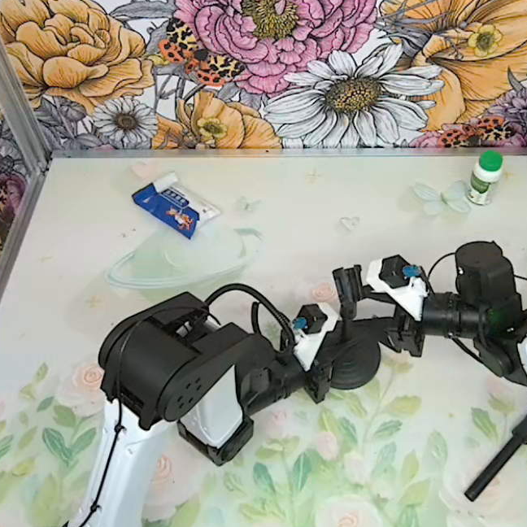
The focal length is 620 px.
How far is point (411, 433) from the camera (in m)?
0.886
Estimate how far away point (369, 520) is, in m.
0.811
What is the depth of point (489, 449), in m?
0.870
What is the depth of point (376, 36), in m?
1.069
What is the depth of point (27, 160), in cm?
124.2
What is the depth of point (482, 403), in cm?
91.5
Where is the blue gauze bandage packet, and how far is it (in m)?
(185, 212), 1.097 m
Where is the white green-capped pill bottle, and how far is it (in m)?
(487, 170), 1.096 m
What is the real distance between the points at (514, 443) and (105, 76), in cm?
91.7
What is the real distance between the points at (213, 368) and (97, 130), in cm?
76.8
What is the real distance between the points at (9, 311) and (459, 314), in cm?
73.2
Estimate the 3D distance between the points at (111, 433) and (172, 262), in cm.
49.9
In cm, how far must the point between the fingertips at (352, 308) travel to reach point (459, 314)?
15.3
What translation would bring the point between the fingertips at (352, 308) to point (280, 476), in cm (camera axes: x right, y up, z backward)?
-10.0, -22.7, 1.8
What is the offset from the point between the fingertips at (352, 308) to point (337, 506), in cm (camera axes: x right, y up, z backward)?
-2.4, -25.5, 4.5
